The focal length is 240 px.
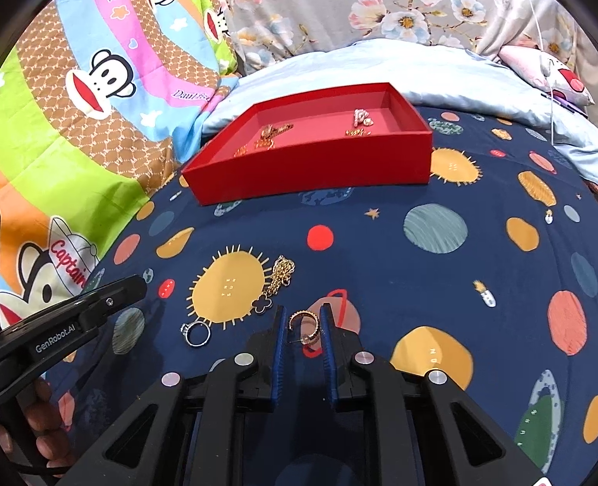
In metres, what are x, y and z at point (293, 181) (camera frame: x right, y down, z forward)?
(-0.005, -0.056, 0.215)

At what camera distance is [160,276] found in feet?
0.658

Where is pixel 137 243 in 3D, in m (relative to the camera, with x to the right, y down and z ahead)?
(-0.205, -0.002, 0.255)

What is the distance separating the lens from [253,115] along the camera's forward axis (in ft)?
1.225

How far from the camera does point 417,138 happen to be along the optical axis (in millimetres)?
158

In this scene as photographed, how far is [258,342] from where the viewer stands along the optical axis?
0.090 m

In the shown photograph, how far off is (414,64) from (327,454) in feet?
2.827

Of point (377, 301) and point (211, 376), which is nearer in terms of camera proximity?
point (211, 376)

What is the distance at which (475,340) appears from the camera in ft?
0.322

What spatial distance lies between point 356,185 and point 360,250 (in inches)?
2.81

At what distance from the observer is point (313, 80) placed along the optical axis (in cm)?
47.0

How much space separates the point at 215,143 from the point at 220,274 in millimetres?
189

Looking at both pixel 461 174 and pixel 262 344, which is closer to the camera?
pixel 262 344

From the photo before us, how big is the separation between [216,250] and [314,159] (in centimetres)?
11.5

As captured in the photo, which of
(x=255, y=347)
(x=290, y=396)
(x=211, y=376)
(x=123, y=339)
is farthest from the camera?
(x=123, y=339)

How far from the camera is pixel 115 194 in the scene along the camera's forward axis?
298 mm

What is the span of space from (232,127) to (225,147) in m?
0.042

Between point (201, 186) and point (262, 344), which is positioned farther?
point (201, 186)

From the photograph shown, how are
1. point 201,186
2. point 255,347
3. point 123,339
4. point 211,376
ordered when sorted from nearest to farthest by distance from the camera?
1. point 211,376
2. point 255,347
3. point 123,339
4. point 201,186

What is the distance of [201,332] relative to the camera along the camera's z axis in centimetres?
15.0

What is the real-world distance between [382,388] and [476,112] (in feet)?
1.516

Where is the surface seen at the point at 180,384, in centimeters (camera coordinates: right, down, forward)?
(-3.8, 4.5, 6.0)

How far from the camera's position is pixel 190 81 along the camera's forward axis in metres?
0.525
